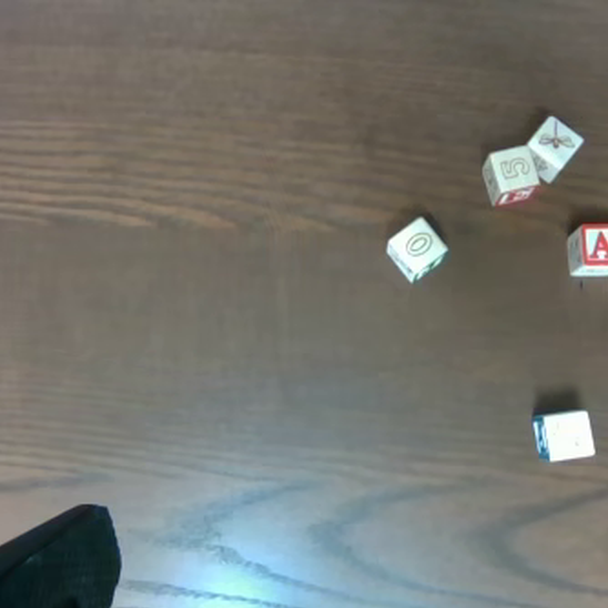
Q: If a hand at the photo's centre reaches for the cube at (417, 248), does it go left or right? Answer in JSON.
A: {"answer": "right"}
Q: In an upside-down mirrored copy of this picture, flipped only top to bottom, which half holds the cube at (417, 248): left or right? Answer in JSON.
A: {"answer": "right"}
